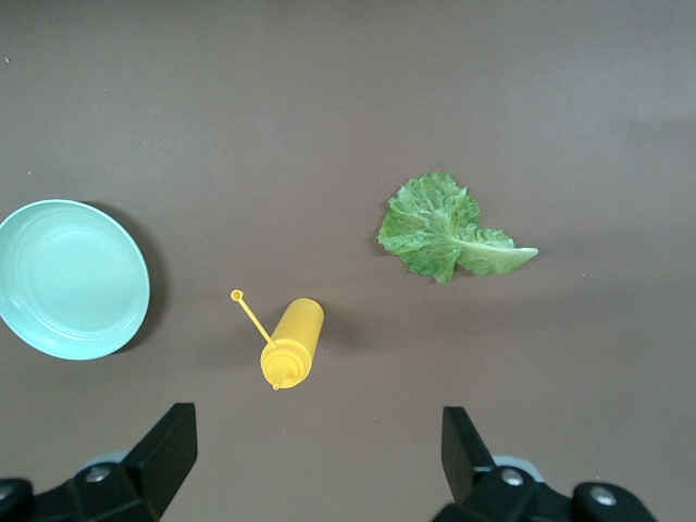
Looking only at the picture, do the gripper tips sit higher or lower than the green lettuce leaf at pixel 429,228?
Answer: lower
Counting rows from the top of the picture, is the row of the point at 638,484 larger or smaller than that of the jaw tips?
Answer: larger
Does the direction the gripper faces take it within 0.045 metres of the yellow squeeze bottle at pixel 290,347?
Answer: no
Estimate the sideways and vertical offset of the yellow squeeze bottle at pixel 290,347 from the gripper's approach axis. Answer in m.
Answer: left 0.042 metres, then down 0.043 metres
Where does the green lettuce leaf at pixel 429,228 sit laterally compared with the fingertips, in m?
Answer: right 0.104 metres
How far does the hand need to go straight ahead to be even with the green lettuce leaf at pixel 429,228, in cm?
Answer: 32.9 centimetres
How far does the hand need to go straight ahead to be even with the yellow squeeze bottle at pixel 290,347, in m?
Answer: 0.218 metres
